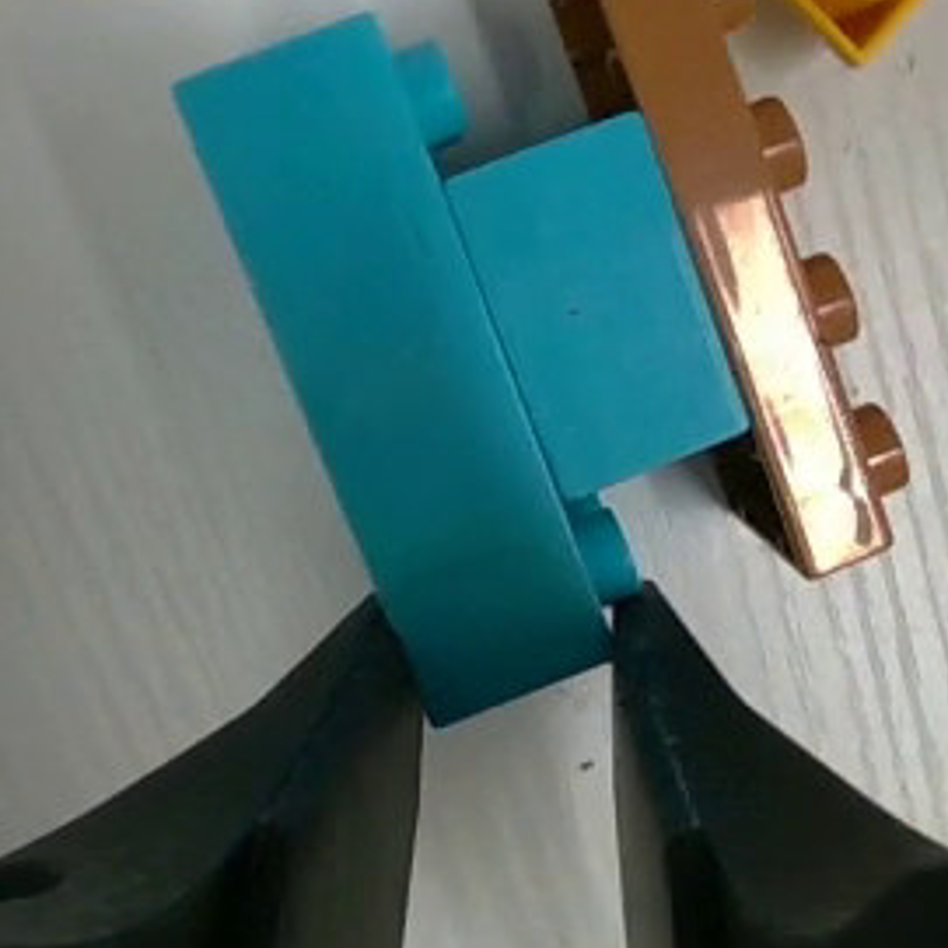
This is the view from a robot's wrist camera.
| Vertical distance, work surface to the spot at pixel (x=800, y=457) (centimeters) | 3.1 |
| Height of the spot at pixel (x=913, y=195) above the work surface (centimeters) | 0.0 |
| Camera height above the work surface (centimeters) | 15.7 |
